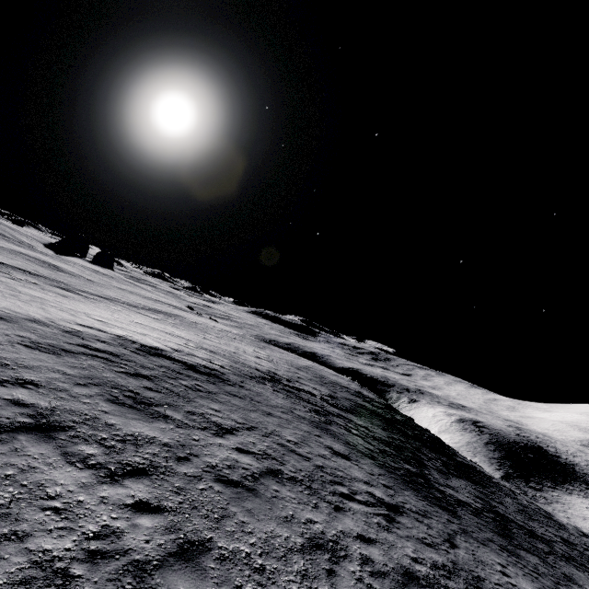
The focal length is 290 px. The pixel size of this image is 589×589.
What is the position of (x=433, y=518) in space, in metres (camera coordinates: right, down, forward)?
(5.57, 9.01, 11.84)

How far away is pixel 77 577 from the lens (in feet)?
12.6

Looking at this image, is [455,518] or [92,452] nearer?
[92,452]

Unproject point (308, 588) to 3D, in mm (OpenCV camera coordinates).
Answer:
(263, 5413, 5422)

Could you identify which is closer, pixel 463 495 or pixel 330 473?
pixel 330 473

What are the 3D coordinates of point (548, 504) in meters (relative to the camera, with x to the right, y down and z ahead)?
(48.01, 39.68, 55.56)

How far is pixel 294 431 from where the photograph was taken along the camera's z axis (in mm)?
13250

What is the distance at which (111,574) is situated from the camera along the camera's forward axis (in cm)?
407

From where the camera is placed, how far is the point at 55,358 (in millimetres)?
9945

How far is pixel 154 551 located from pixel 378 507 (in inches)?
323

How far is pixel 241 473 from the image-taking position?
800cm

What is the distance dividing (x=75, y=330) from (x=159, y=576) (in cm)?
1282

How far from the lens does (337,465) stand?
12.0m

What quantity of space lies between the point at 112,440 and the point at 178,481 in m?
1.90

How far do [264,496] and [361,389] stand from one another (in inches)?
1187

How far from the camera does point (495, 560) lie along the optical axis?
36.5ft

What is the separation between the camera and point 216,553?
5191mm

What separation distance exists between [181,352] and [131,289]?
40.8 meters

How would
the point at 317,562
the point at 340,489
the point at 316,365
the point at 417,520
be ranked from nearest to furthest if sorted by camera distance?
the point at 317,562
the point at 340,489
the point at 417,520
the point at 316,365

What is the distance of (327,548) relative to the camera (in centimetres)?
674

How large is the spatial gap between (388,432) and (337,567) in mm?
18380

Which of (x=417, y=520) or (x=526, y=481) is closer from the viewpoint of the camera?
(x=417, y=520)

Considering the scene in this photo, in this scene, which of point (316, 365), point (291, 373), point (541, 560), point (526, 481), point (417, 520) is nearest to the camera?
point (417, 520)
